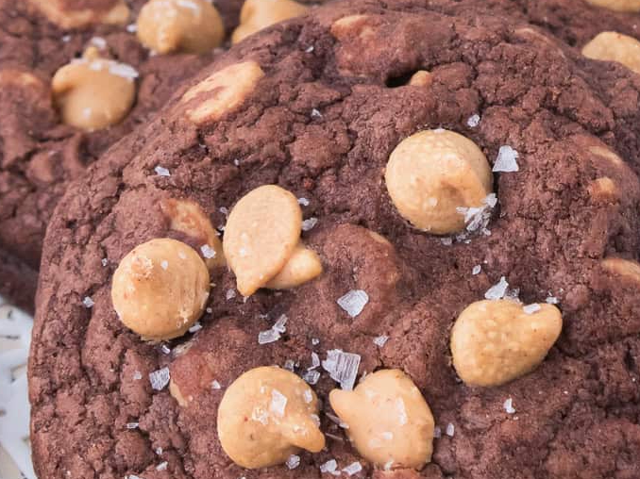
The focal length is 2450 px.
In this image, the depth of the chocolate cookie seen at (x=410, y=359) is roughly 28 centimetres.
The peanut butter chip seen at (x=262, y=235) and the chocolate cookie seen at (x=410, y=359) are 2 centimetres apart.
